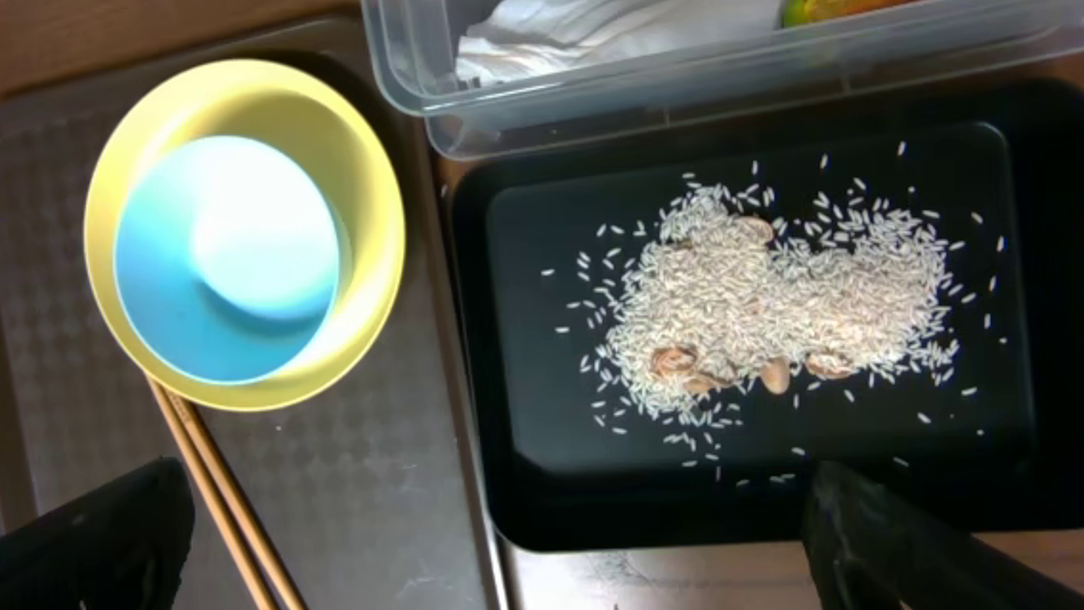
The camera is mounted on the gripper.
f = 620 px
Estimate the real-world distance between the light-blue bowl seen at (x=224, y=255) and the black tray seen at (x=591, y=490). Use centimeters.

23.9 centimeters

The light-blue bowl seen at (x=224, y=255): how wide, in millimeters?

115 millimeters

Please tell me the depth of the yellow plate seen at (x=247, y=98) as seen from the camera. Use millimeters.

336 millimeters

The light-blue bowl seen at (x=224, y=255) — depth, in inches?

13.7 inches

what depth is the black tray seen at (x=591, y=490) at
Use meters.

0.326 meters

